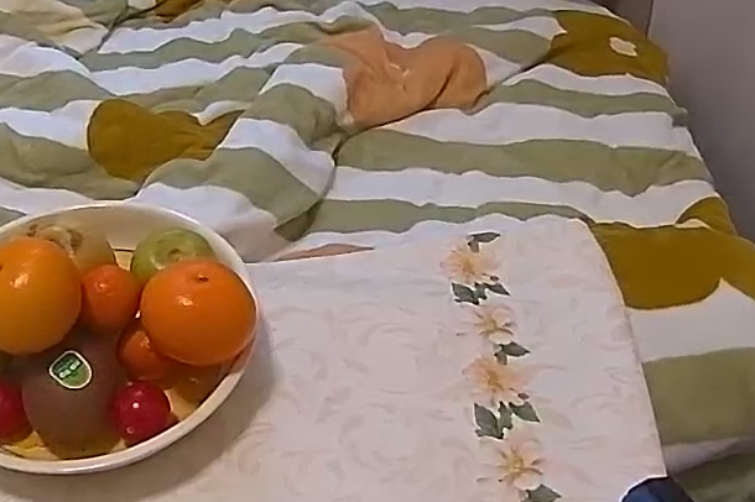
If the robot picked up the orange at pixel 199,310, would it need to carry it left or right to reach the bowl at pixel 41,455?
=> left
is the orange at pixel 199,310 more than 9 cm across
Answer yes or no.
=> no
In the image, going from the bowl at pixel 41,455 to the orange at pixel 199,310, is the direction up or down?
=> up
